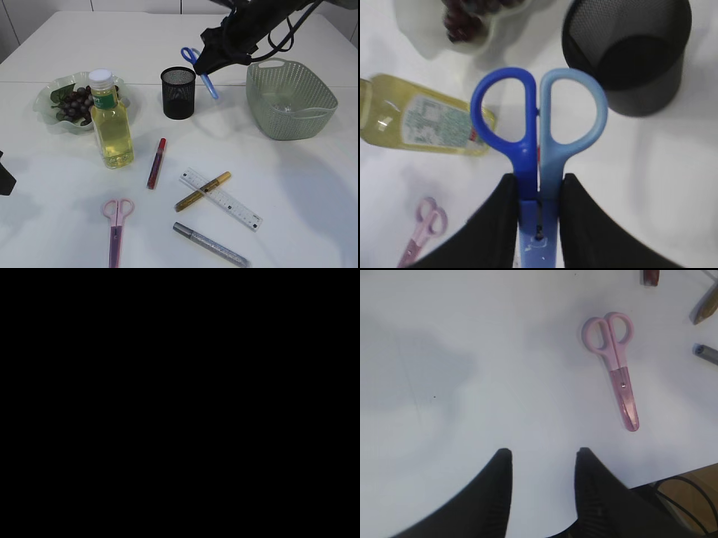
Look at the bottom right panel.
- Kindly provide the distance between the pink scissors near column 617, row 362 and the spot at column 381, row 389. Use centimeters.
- About 21.9 centimeters apart.
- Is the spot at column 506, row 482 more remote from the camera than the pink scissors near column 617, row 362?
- Nope.
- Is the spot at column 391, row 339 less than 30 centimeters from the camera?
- Yep.
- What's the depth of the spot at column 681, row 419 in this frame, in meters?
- About 0.308 meters.
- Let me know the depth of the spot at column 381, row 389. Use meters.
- Its depth is about 0.235 meters.
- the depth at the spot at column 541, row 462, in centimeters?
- Close to 27.3 centimeters.
